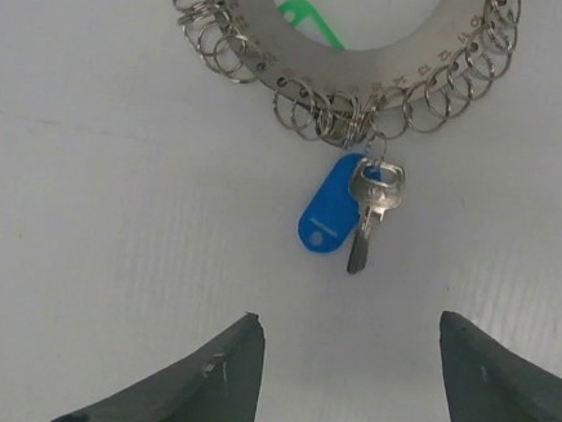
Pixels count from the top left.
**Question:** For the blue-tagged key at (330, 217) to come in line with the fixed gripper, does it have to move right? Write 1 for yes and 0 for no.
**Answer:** 1

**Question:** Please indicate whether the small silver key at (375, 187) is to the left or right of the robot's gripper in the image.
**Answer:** right

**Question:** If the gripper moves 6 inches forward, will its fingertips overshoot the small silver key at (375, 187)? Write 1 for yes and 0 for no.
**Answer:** 1

